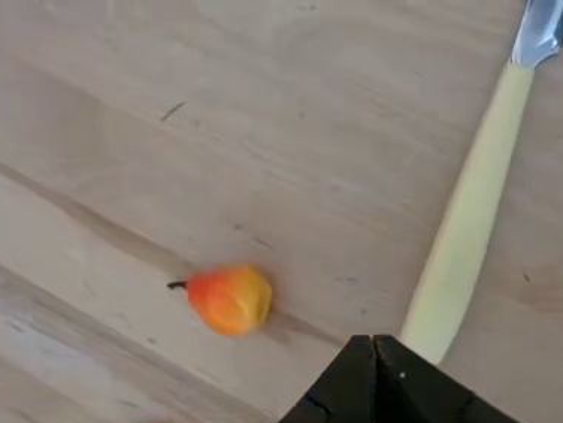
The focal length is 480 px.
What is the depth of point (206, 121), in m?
0.194
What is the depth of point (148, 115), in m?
0.200
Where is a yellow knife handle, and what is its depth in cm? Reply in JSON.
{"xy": [454, 266], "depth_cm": 17.8}
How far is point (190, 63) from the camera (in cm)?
19.1
